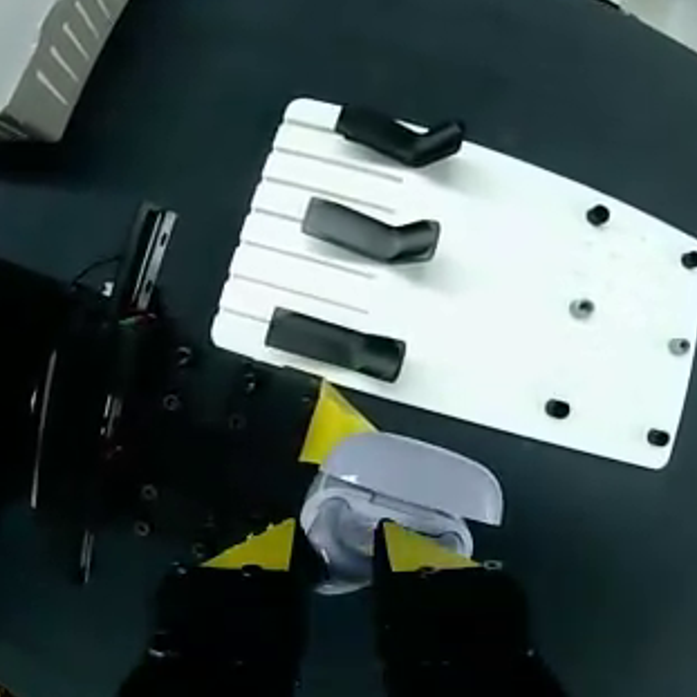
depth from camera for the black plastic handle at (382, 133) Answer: 0.238 m from the camera.
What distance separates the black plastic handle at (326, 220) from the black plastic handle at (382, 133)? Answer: About 0.060 m, straight-line.
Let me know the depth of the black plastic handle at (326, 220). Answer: I'd say 0.234 m.
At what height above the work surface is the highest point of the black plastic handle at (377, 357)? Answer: It reaches 0.046 m.
